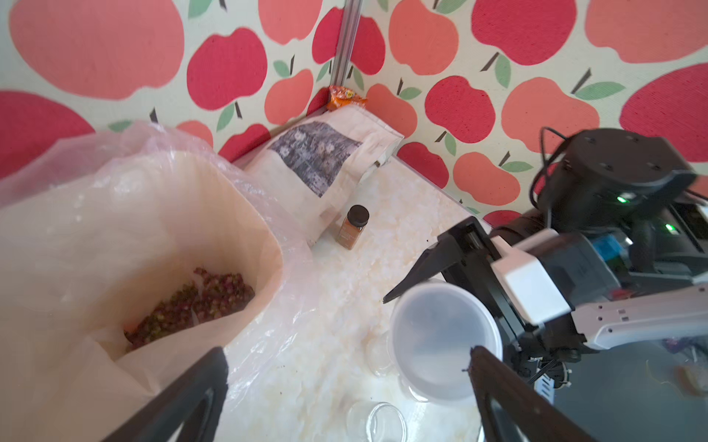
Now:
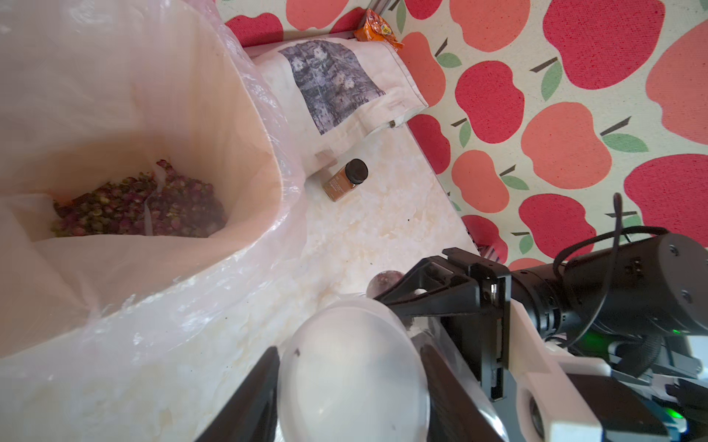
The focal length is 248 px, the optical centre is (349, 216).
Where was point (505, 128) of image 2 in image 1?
[483, 124]
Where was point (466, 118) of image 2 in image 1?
[445, 131]
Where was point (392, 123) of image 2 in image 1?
[376, 163]
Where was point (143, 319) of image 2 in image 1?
hidden
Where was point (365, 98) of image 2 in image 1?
[347, 153]
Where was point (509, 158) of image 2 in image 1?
[500, 147]
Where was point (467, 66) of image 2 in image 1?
[426, 90]
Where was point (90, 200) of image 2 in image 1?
[150, 321]
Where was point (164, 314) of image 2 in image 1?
hidden
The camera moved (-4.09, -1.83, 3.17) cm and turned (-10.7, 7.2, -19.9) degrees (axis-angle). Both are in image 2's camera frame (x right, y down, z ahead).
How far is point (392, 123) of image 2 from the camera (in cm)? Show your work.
In image 1: (376, 163)
Lens distortion: small
With the camera's turn undone = (376, 163) rotated by (10.7, -7.2, 19.9) degrees = (371, 122)
Parallax in x = 371 − 392 = -21 px
Pixels from centre = 371 − 349 = 22 px
Depth = (focal length × move right − pixels from centre × move ahead) / parallax = (248 × (-4.09) − 22 × 3.17) / (-21) = (-1014.32 − 69.74) / (-21) = -1084.06 / (-21) = 51.6 cm
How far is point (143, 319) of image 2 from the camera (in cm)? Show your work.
In image 1: hidden, so can't triangulate
Depth by eye ≈ 14.8 cm
